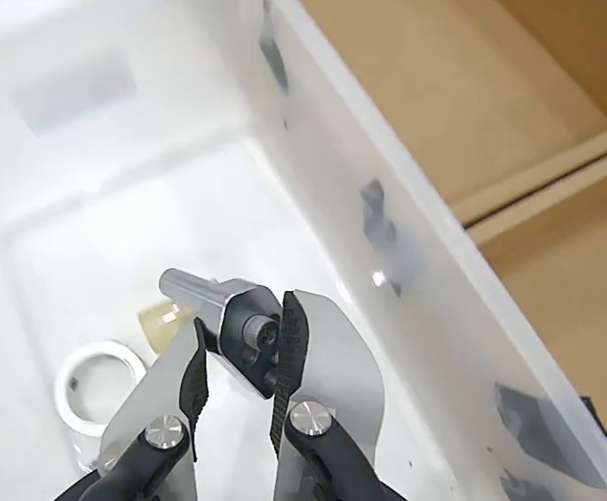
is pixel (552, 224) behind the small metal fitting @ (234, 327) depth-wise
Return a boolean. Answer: True
